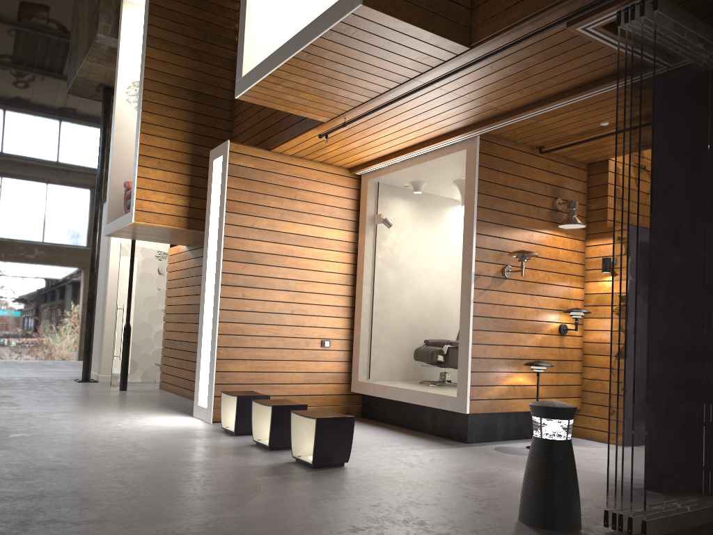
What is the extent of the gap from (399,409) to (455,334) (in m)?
1.72

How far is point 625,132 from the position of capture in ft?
11.6

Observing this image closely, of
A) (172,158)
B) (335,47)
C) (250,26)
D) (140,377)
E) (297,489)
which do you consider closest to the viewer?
(297,489)

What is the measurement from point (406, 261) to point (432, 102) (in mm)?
2818

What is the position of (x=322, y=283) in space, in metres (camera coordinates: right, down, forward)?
(-0.41, -0.17, 7.38)

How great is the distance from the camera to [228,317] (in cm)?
673

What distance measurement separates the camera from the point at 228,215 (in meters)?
6.75

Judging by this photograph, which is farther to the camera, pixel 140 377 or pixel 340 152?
pixel 140 377

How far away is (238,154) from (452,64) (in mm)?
3020

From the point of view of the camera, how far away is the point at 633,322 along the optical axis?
3.46 m

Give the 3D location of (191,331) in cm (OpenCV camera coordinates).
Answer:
(-234, 48, 877)

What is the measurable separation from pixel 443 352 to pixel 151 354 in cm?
580

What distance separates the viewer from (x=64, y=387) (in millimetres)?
9374

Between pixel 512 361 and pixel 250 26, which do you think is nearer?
pixel 250 26

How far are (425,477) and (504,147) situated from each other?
3452mm

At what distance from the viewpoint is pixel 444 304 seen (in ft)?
27.0

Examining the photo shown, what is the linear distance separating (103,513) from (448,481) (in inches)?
91.9

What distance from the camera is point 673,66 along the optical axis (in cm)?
350

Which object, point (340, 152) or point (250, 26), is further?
point (340, 152)

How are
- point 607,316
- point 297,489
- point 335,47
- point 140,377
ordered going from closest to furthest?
point 297,489, point 335,47, point 607,316, point 140,377

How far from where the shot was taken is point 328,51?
4.48 metres

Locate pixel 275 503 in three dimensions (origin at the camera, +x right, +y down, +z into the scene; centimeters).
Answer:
(-48, 122, 367)

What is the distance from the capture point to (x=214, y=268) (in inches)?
269
